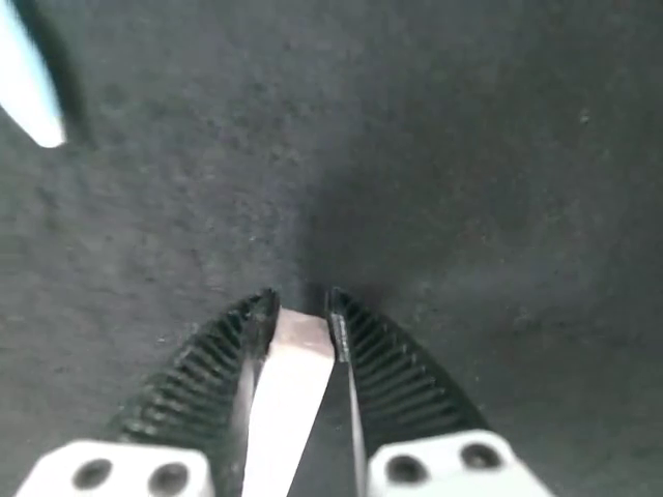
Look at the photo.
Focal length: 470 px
Depth of the point at (271, 68) from the viewer, in centimetres? Leave out the unit.
=> 10.4
Depth of the point at (116, 376) from the viewer, in centimetres? Leave out the unit.
=> 15.3
Depth of the point at (65, 141) from the viewer, in centimetres? Leave out the unit.
=> 11.6
Depth of the point at (184, 189) from the viewer, in centimetres? Leave out the unit.
=> 11.9
